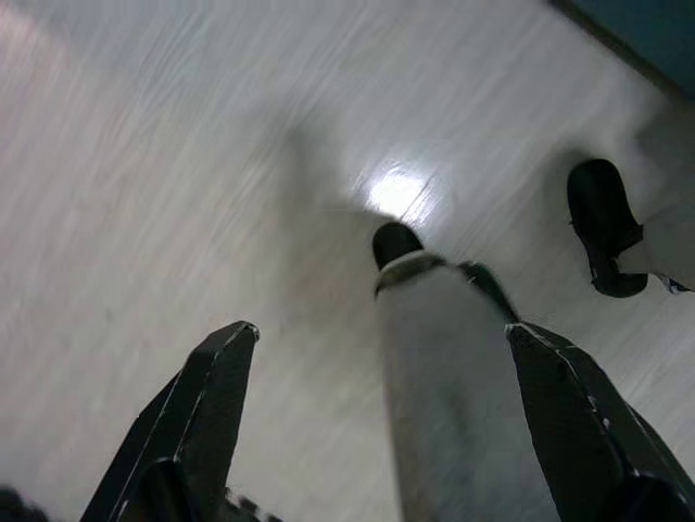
Depth to the spot at pixel column 25, row 296, please. I need it in m. Digits only.
Answer: 0.675
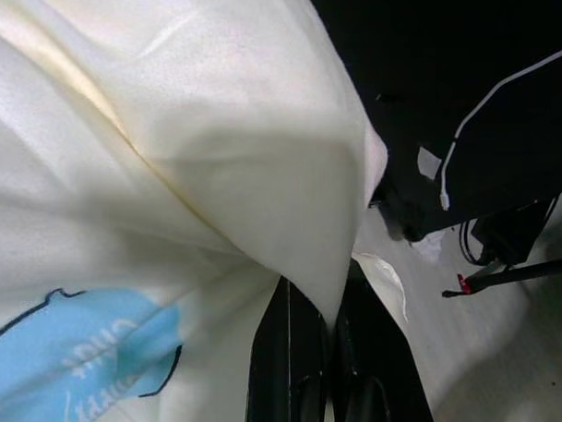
Depth to the spot at pixel column 157, row 167, please. I need it in m. Digits only.
Answer: 0.089
